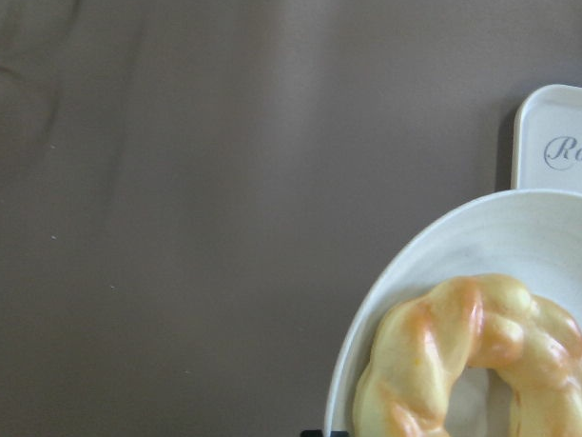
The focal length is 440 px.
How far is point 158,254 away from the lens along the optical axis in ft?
1.016

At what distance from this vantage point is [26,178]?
30.7cm

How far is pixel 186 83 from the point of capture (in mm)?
330

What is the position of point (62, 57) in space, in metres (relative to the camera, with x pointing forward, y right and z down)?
(0.322, -0.166, -0.117)

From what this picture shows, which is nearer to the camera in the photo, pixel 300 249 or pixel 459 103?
pixel 300 249

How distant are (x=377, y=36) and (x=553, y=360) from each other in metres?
0.277

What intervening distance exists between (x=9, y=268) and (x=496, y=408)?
0.300 metres

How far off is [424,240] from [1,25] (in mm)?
337

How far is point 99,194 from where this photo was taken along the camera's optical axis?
1.020 feet

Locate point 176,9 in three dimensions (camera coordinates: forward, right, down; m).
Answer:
(0.337, -0.087, -0.158)

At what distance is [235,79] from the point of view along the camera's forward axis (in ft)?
1.096

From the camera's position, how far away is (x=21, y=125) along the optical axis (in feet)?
1.023

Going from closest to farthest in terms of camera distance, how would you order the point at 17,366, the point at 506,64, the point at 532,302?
1. the point at 532,302
2. the point at 17,366
3. the point at 506,64

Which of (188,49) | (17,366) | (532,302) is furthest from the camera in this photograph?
(188,49)

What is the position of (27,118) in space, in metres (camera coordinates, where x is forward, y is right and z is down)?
(0.313, -0.186, -0.070)

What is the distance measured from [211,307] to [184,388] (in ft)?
0.184

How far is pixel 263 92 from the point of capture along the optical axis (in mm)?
335

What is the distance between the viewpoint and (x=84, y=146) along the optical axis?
0.315 meters

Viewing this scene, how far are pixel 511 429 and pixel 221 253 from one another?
206 mm

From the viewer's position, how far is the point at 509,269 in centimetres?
18.7

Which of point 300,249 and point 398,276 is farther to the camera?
point 300,249

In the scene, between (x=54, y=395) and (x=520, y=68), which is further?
(x=520, y=68)

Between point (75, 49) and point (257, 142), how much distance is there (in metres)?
0.149
